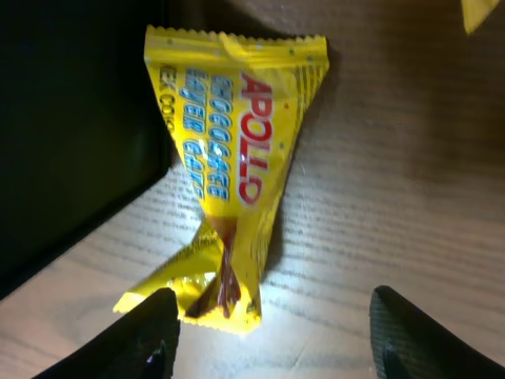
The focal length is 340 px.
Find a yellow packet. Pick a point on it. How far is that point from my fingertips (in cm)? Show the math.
Where the fingertips would meet: pixel (268, 313), depth ≈ 9.5 cm
Yellow packet: pixel (236, 83), depth ≈ 9.2 cm
Forward = object depth - fingertip depth = 9.2 - 9.5 = -0.3 cm
Right of the fingertips ≈ -0.9 cm
Down from the fingertips ≈ -6.3 cm
Straight-line distance = sqrt(forward^2 + right^2 + down^2) = sqrt((-0.3)^2 + (-0.9)^2 + (-6.3)^2) = 6.4 cm
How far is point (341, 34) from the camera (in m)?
0.104
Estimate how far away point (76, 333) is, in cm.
19.1
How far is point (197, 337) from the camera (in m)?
0.170
